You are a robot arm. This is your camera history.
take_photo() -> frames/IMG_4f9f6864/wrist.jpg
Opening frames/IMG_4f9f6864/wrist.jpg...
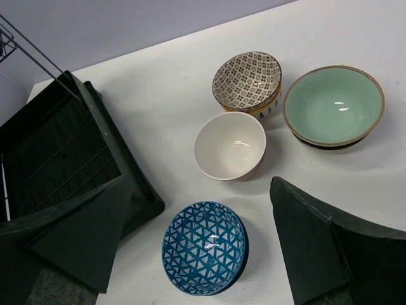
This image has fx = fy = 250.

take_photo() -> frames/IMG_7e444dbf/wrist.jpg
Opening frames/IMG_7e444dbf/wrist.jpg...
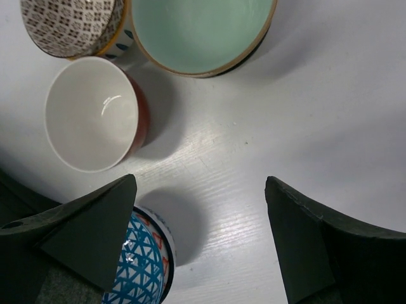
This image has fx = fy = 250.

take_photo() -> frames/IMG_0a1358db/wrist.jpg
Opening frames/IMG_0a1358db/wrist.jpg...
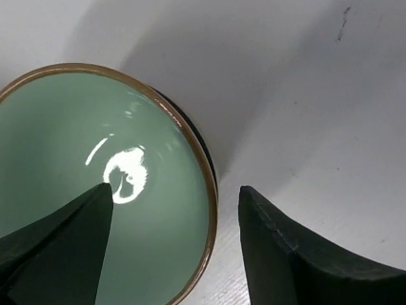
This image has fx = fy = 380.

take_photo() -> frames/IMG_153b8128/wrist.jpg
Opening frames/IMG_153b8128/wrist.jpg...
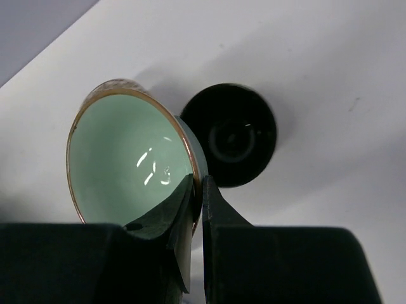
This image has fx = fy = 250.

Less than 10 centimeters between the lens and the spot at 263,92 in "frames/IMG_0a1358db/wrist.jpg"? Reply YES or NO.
NO
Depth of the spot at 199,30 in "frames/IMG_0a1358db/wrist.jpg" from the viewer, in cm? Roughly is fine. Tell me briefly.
Maybe 22 centimeters.
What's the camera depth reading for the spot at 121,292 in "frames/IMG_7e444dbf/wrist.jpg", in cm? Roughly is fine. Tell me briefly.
Roughly 20 centimeters.
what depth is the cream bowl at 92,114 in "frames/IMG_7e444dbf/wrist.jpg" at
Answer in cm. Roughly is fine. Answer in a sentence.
The depth is 29 centimeters.
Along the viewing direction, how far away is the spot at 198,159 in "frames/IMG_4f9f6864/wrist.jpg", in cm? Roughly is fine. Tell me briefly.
Looks like 39 centimeters.
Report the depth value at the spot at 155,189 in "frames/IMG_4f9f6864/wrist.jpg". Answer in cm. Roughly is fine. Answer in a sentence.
The depth is 47 centimeters.
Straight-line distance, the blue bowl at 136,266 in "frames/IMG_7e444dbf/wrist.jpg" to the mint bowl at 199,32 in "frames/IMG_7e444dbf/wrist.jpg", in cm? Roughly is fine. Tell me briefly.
Around 22 centimeters, point to point.
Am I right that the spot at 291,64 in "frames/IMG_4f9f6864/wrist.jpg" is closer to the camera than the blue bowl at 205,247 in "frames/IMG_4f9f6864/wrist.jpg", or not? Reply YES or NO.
NO
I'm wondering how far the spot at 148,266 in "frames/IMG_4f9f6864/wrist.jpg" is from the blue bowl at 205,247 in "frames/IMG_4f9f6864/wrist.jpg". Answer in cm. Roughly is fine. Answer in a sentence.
I get 12 centimeters.
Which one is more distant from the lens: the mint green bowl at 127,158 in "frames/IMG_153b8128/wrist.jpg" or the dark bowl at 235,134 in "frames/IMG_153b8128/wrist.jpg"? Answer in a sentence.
That would be the dark bowl.
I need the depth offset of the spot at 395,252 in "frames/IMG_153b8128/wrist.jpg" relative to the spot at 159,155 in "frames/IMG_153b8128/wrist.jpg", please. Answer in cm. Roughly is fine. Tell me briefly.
6 centimeters behind.
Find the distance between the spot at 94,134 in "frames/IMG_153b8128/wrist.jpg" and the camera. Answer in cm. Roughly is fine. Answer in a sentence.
It's 19 centimeters away.
